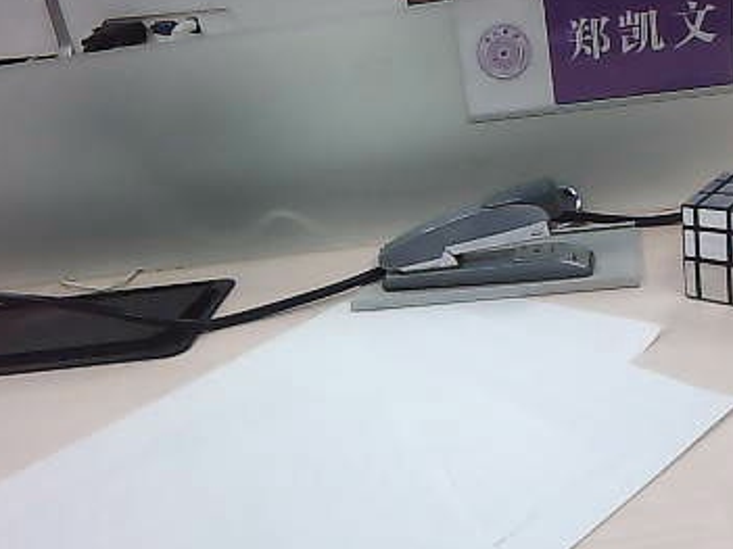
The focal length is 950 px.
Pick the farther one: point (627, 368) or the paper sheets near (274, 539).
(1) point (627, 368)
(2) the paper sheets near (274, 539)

1

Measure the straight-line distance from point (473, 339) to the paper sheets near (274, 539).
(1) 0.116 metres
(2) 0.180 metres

2

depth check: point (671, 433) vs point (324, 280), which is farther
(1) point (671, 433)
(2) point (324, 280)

2

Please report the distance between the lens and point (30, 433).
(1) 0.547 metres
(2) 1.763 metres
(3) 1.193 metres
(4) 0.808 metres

1

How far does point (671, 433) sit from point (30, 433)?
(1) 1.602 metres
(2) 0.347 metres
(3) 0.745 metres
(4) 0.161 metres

2

